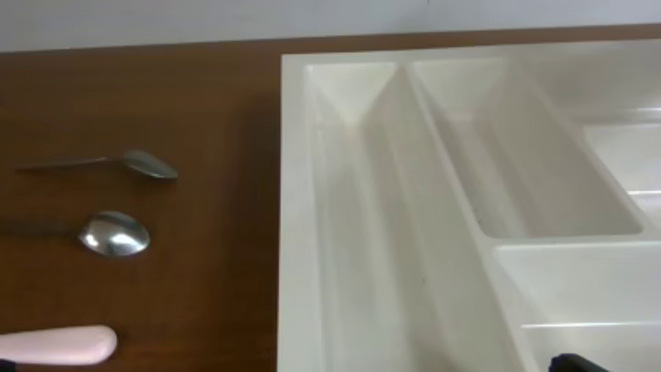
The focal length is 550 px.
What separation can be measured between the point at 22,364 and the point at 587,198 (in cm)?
30.7

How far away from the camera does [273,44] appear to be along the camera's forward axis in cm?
56.7

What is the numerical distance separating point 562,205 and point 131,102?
0.352 m

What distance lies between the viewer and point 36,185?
0.374 meters

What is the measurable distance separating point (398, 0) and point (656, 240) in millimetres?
376

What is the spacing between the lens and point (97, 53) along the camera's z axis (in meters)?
0.559

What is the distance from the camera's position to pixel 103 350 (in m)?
0.261

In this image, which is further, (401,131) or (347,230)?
(401,131)

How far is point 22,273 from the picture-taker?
0.307 m

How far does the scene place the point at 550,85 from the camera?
1.423 ft

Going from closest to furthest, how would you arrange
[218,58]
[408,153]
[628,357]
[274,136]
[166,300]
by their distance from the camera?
[628,357] < [166,300] < [408,153] < [274,136] < [218,58]

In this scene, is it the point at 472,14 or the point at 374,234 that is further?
the point at 472,14

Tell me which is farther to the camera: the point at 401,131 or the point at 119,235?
the point at 401,131

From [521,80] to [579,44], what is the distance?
75mm

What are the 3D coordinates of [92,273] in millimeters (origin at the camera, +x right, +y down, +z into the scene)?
(-138, 50, 307)

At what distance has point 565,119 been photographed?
1.131 ft

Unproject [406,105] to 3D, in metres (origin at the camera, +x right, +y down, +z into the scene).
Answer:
(0.053, -0.056, 0.392)

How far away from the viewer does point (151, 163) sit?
384mm

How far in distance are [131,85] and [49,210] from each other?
0.182 m

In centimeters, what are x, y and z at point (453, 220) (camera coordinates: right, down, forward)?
(6.1, 1.7, 28.1)

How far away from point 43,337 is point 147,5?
15.11 inches

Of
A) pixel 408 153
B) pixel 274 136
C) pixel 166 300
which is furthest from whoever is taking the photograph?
pixel 274 136

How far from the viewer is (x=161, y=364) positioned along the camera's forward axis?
26.0cm
